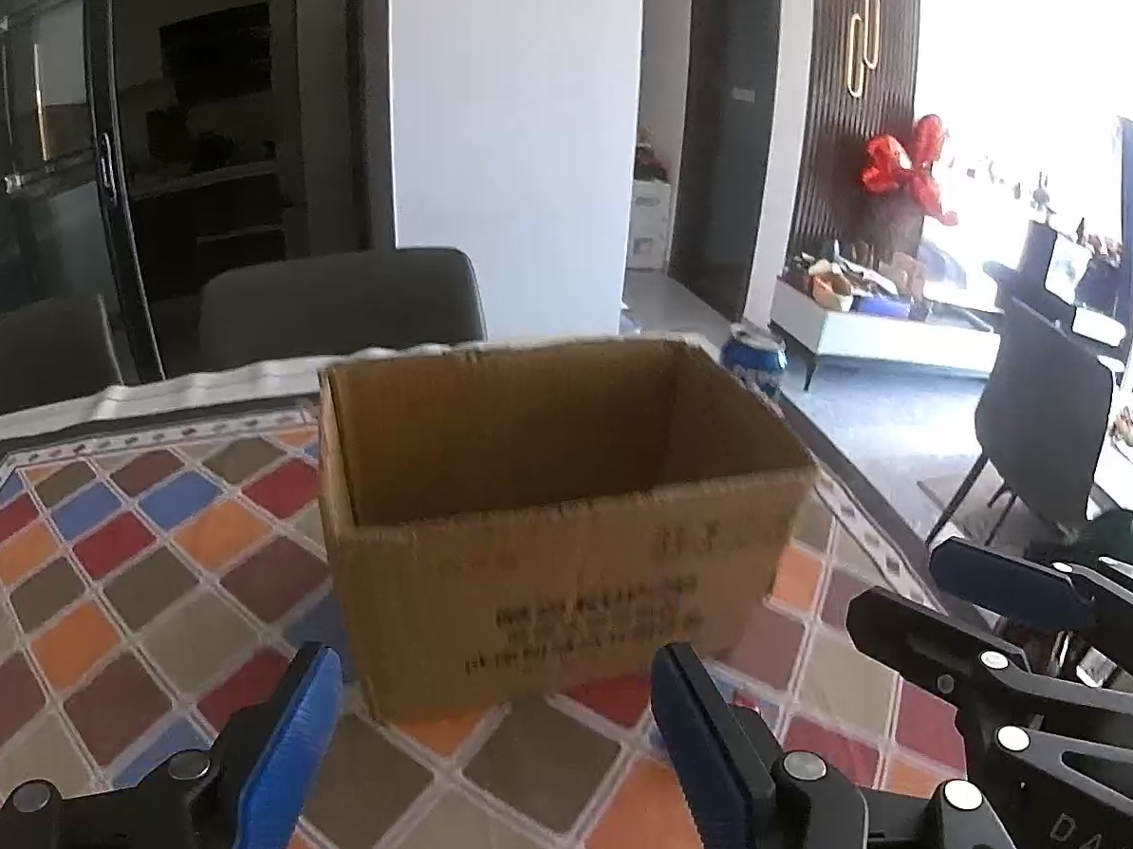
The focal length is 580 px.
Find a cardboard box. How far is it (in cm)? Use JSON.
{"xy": [530, 518], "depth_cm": 22.4}
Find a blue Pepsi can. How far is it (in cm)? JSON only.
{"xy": [752, 355], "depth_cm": 46.9}
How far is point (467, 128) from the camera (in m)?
1.15
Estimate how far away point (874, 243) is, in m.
2.12
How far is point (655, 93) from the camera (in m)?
2.98
